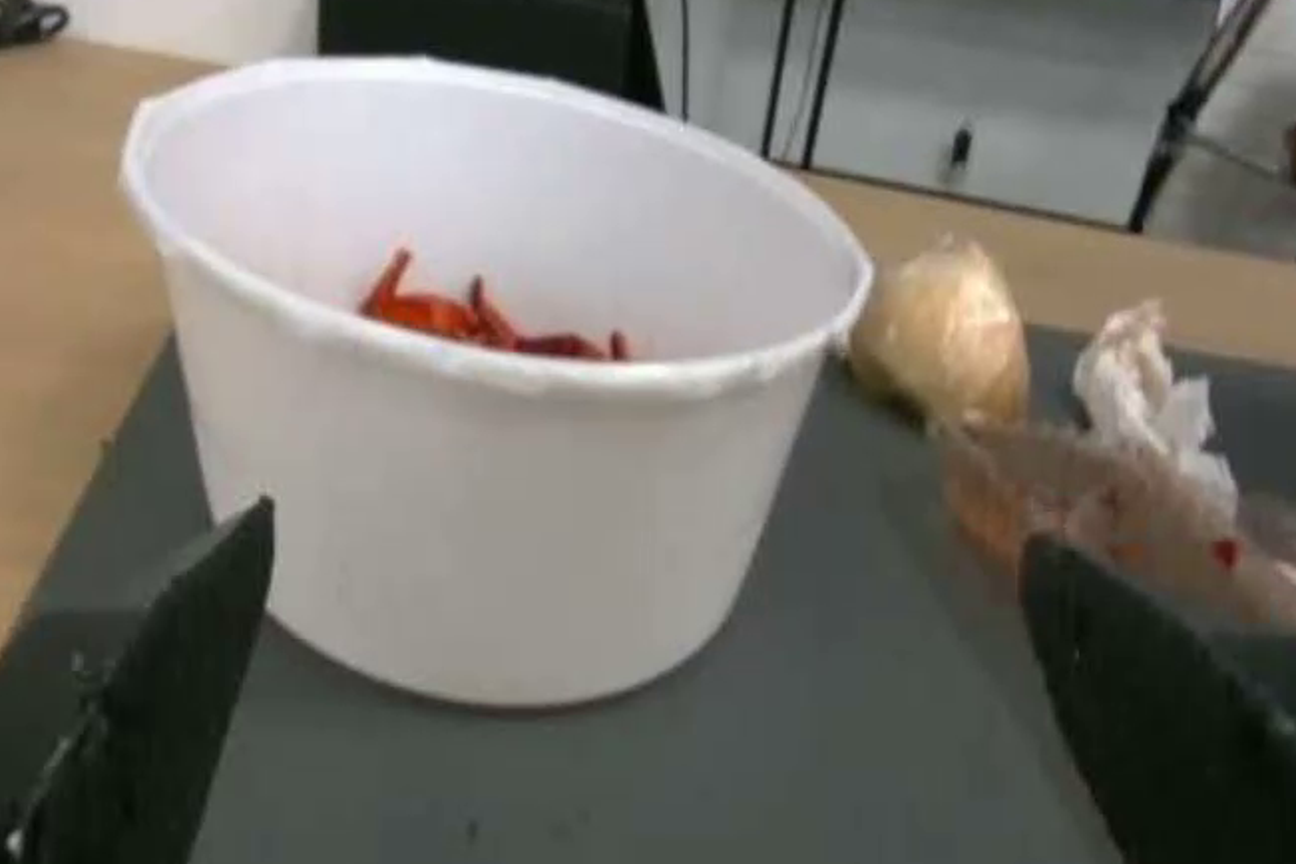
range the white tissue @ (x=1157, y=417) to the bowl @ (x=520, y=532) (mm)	394
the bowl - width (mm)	170
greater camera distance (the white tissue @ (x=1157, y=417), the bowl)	white tissue
